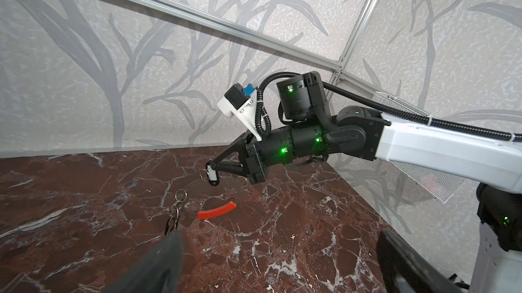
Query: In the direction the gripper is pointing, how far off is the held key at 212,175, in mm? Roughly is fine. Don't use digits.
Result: two hundred thirty-two millimetres
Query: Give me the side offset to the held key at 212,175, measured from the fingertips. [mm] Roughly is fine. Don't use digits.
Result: left one hundred twenty-three millimetres
